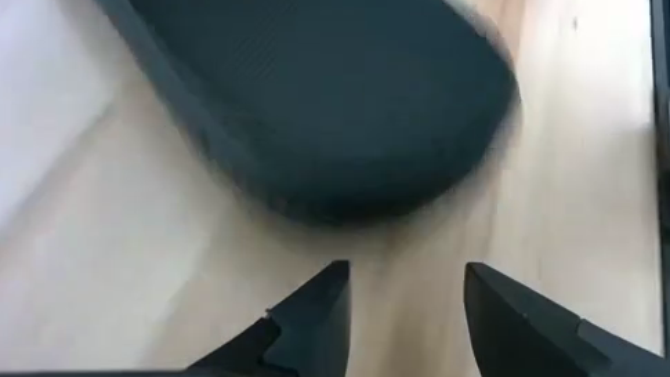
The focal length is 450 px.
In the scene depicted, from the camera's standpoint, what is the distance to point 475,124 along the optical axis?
124 millimetres

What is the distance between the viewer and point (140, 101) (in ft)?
0.458

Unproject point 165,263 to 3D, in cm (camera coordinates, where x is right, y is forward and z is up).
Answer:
(-4.4, 11.9, -1.9)

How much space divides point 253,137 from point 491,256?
84mm

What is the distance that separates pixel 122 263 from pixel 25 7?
0.299 feet

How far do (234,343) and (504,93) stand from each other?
4.22 inches

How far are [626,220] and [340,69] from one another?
0.121m

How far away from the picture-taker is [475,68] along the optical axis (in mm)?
133

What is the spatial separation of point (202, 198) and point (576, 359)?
4.05 inches

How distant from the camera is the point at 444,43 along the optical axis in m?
0.134

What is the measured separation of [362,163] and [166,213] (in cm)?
5.6

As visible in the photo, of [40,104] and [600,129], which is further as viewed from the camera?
[600,129]

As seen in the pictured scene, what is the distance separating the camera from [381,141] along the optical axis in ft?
0.375

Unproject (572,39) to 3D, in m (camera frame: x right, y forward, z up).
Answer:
(0.111, 0.202, 0.070)

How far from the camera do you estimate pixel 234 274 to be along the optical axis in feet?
0.400

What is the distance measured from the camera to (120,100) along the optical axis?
13.9cm

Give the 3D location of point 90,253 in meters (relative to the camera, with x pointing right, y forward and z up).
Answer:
(-0.061, 0.116, -0.016)

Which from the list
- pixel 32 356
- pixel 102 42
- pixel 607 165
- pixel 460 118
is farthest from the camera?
pixel 607 165

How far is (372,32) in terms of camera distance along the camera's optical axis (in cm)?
12.9

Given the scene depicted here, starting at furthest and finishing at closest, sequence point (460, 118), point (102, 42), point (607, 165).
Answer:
point (607, 165) > point (102, 42) > point (460, 118)

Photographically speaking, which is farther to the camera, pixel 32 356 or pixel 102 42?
pixel 102 42

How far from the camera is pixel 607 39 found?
209 mm
